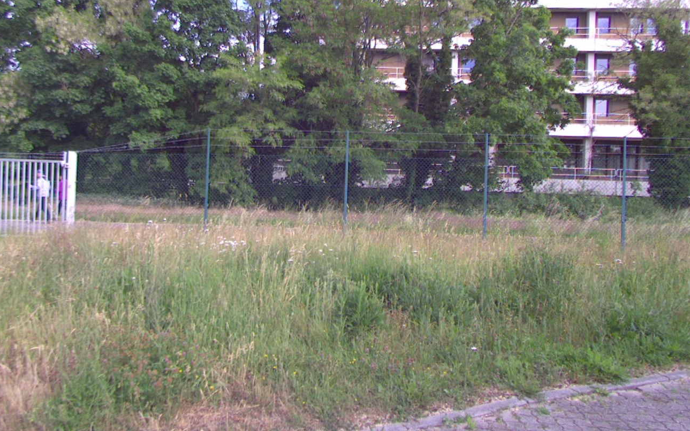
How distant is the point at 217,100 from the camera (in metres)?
20.3

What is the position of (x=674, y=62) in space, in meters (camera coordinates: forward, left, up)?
(25.80, -15.19, 6.86)

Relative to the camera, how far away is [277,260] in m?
6.25

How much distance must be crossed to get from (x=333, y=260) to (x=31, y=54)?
783 inches

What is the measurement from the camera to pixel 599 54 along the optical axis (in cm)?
4218

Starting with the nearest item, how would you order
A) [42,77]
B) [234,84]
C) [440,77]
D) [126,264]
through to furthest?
[126,264], [234,84], [42,77], [440,77]

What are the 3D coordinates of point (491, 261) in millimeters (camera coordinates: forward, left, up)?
(7237, -1903, -566)

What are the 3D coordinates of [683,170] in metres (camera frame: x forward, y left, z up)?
(25.99, -15.51, 2.07)

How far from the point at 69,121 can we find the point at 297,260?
24.6 metres

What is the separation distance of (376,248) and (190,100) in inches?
730

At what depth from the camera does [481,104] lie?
942 inches

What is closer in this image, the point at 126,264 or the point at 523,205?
the point at 126,264

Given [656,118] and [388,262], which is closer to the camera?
[388,262]

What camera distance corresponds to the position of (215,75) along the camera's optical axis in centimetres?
1874

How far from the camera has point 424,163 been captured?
26408 mm

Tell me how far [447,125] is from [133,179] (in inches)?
567

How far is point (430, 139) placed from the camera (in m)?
22.9

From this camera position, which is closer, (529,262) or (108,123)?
(529,262)

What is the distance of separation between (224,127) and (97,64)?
6.63m

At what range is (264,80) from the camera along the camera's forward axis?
1918 centimetres

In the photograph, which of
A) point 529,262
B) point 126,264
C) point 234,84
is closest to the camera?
point 126,264

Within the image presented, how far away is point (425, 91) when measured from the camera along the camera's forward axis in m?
27.1

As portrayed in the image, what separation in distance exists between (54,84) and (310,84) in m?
11.2
